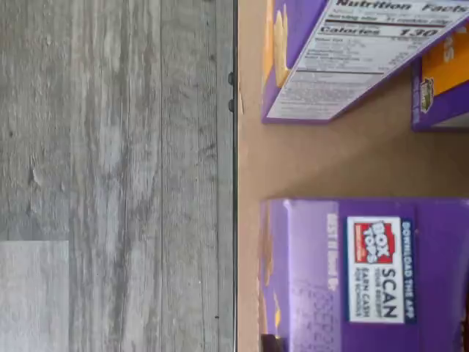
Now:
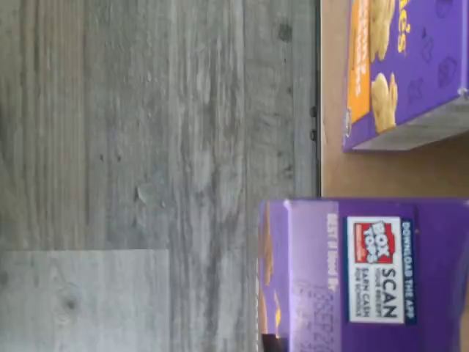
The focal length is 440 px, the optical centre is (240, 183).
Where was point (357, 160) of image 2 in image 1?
[277, 133]
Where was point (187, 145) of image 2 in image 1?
[92, 119]
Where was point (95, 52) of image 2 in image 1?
out of view
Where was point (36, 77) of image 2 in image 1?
out of view
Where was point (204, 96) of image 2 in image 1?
[112, 62]
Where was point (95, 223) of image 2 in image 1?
out of view
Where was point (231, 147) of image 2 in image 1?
[144, 121]
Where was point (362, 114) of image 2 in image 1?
[269, 70]
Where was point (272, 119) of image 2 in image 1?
[193, 91]
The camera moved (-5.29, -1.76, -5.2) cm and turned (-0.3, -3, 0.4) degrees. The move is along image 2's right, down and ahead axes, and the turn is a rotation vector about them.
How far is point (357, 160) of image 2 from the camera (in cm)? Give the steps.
In image 1: (277, 133)
Lens distortion: small
Without the rotation = (277, 133) rotated by (0.3, 3, -0.4) degrees = (300, 130)
Parallax in x = 300 - 357 = -57 px
Pixels from centre = 300 - 240 = 60 px
Depth = (focal length * move right - pixels from centre * move ahead) / parallax = (440 * (-5.29) - 60 * (-5.2)) / (-57) = (-2327.6 - (-312)) / (-57) = -2015.6 / (-57) = 35.4 cm
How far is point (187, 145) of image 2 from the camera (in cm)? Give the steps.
In image 1: (92, 119)
Lens distortion: small
Without the rotation = (92, 119) rotated by (0.3, 3, -0.4) degrees = (117, 119)
Parallax in x = 117 - 187 = -70 px
Pixels from centre = 117 - 240 = -123 px
Depth = (focal length * move right - pixels from centre * move ahead) / parallax = (440 * (-5.29) - (-123) * (-5.2)) / (-70) = (-2327.6 - 639.6) / (-70) = -2967.2 / (-70) = 42.4 cm
